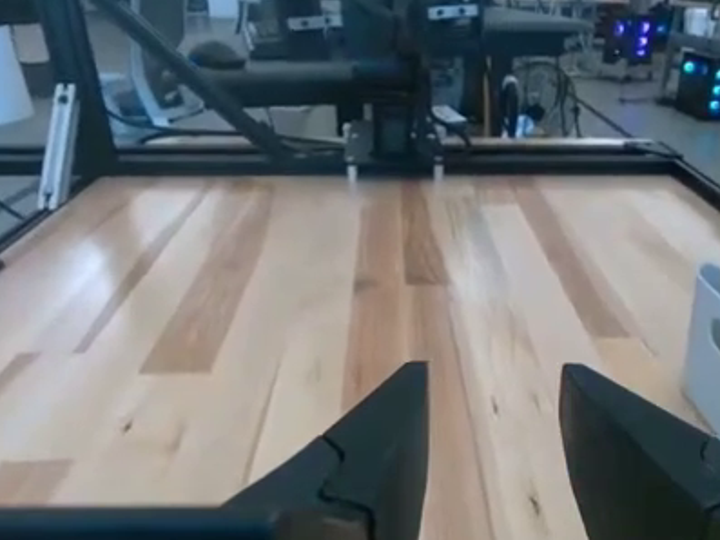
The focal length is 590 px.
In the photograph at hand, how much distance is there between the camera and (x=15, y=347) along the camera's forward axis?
42.2cm

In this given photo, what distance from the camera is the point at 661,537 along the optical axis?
2.50 inches

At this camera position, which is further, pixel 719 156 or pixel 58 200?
pixel 719 156

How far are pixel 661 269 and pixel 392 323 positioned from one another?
245 mm

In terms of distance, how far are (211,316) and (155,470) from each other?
0.485 feet

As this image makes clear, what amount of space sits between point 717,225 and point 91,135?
688mm

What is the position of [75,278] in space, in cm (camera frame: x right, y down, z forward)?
(-22.6, 0.7, 50.6)

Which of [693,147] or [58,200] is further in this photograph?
[693,147]

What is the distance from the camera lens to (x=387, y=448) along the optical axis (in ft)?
0.232

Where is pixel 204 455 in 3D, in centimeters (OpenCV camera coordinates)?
(-8.1, 9.8, 32.1)

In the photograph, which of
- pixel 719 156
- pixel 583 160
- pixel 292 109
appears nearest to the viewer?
pixel 583 160

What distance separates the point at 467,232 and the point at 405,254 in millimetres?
74

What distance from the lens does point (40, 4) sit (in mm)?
652

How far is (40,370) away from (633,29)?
17.493 feet

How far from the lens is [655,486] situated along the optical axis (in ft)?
0.212

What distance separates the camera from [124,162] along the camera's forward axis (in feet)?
2.415

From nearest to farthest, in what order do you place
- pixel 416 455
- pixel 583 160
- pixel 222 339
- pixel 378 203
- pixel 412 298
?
pixel 416 455
pixel 222 339
pixel 412 298
pixel 378 203
pixel 583 160

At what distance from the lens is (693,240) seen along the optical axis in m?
0.527

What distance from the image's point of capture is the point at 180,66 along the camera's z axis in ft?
2.228

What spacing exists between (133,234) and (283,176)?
194 mm

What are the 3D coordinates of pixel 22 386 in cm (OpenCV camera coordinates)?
(-20.1, 7.1, 38.1)

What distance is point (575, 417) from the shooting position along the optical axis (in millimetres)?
91

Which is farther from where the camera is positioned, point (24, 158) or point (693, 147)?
point (693, 147)
